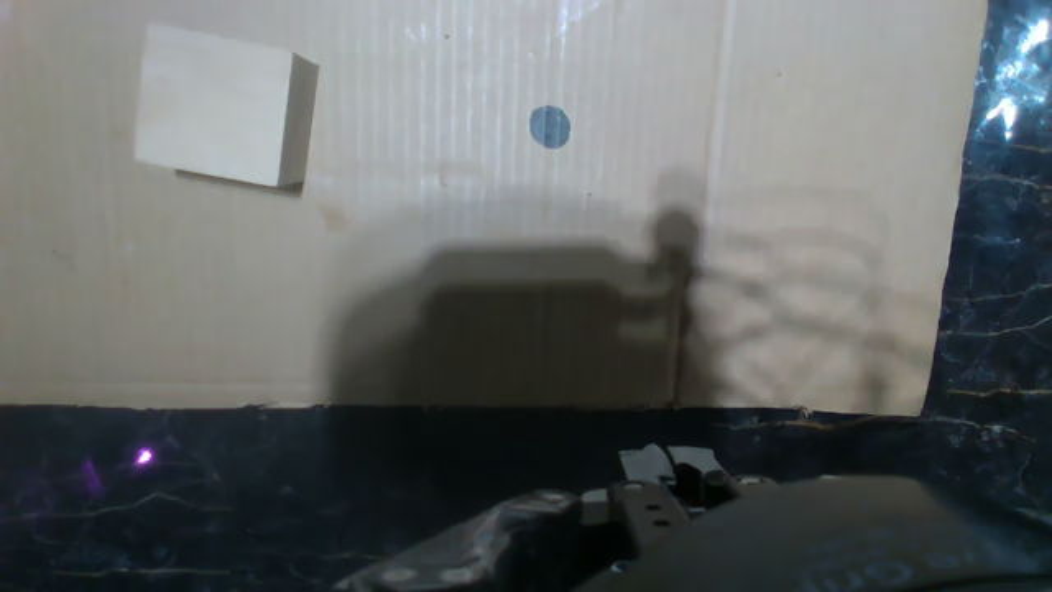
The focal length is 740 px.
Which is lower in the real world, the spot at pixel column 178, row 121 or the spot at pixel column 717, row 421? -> The spot at pixel column 717, row 421.
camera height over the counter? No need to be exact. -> 40 centimeters.
